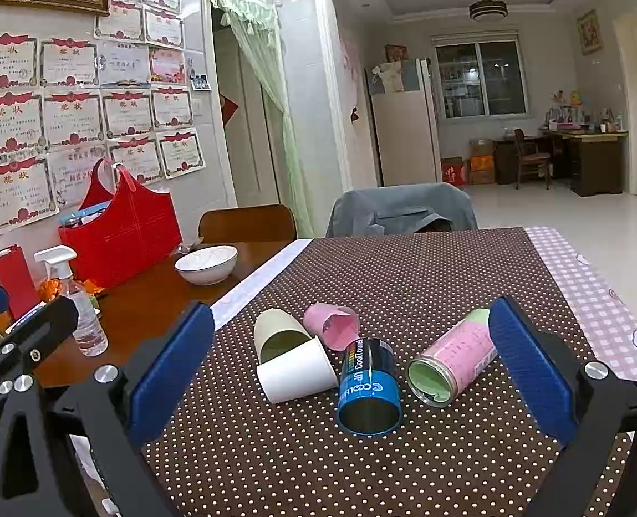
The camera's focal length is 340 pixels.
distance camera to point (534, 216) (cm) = 276
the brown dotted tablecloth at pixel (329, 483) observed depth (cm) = 28
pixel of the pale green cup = (278, 332)
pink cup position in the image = (332, 324)
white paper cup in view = 1
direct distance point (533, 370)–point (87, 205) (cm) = 126
